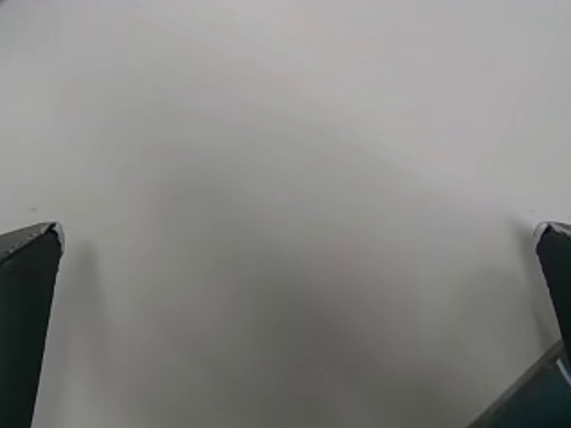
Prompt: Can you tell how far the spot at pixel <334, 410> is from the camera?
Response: 10.2 centimeters

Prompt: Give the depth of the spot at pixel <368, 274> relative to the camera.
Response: 11.1 centimeters

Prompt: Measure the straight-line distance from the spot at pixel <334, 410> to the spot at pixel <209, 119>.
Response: 5.5 centimeters

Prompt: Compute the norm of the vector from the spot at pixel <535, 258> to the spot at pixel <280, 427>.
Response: 4.6 centimeters

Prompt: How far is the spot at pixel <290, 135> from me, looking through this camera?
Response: 12.3 centimeters

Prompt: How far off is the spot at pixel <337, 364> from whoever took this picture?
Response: 10.5 centimeters

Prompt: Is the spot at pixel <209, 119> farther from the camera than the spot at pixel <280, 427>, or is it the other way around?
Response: The spot at pixel <209, 119>

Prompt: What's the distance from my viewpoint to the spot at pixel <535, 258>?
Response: 11.1 centimeters

